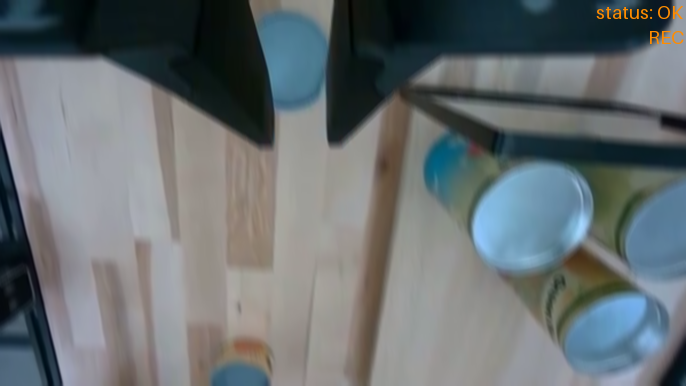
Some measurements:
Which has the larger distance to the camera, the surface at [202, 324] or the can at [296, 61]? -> The surface at [202, 324]
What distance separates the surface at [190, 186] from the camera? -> Approx. 33.7cm
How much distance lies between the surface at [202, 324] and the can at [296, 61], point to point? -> Approx. 29.9cm
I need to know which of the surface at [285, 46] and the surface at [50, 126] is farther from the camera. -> The surface at [50, 126]
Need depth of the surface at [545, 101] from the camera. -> Approx. 32.2cm
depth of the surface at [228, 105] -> Approx. 7.7cm
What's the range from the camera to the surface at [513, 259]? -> Approx. 22.3cm
